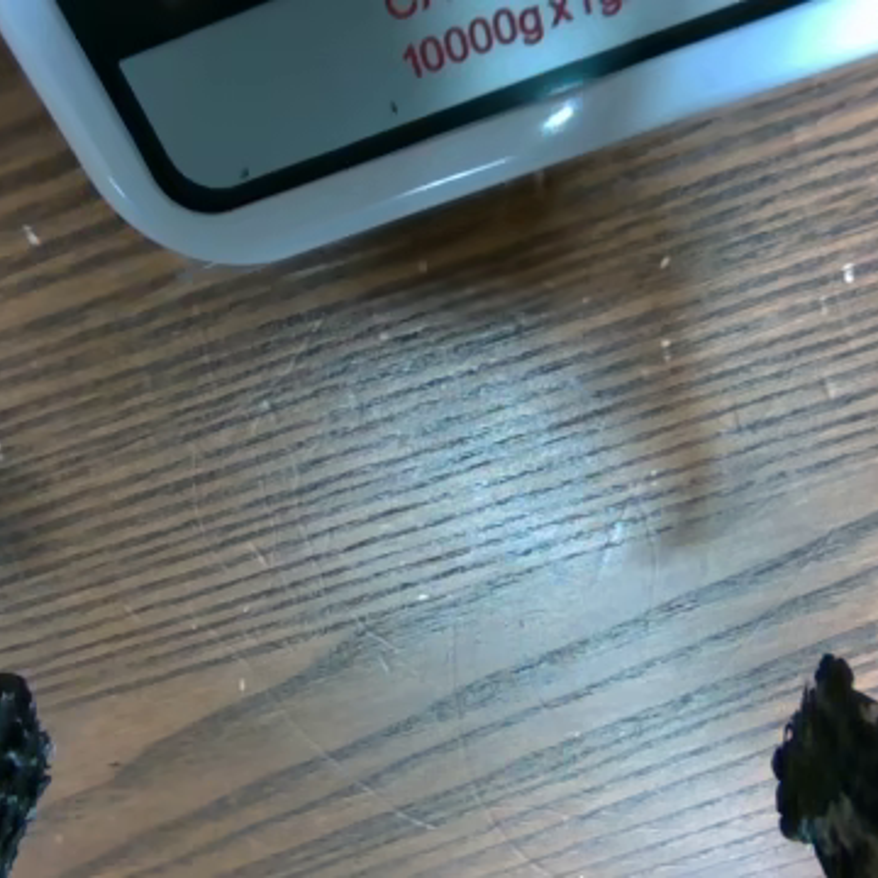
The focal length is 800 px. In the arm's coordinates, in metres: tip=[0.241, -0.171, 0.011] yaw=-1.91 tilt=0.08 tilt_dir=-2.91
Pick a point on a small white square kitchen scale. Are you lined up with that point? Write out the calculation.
Small white square kitchen scale: at (276, 123)
Going straight down, the gripper lands at: (416, 593)
Offset right in the picture: about -0.012 m
Offset up in the picture: about 0.067 m
Picture right, in the arm's axes = (cos(yaw), sin(yaw)) = (cos(-1.91), sin(-1.91)) = (-0.333, -0.943)
Picture up, in the arm's axes = (-sin(yaw), cos(yaw)) = (0.943, -0.333)
Move = offset right * picture right + offset up * picture up = -0.012 * (-0.333, -0.943) + 0.067 * (0.943, -0.333) = (0.067, -0.011) m
New position = tip + move = (0.241, -0.171) + (0.067, -0.011) = (0.308, -0.182) m
Length of the move = sqrt(0.067^2 + (-0.011)^2) = 0.068 m
Lined up (within 0.02 m)? 0.068 >= 0.02, so no
